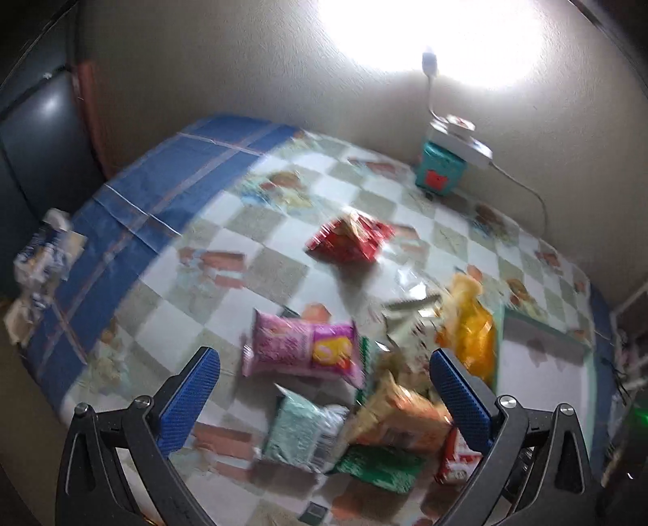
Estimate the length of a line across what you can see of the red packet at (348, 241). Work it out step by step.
Actual span ≈ 6.8 cm
Edge pixels: (340, 264), (360, 212)
Apparent span = √((360 - 340)² + (264 - 212)²) = 56 px
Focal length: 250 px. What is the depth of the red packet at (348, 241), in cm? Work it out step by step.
Distance from the camera = focal length × actual span / apparent span = 250 × 6.8 / 56 = 30.4 cm
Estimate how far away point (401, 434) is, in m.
0.164
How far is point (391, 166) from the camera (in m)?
0.449
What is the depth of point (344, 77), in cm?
37.0
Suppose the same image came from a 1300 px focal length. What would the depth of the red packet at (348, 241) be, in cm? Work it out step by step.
Distance from the camera = focal length × actual span / apparent span = 1300 × 6.8 / 56 = 157.9 cm
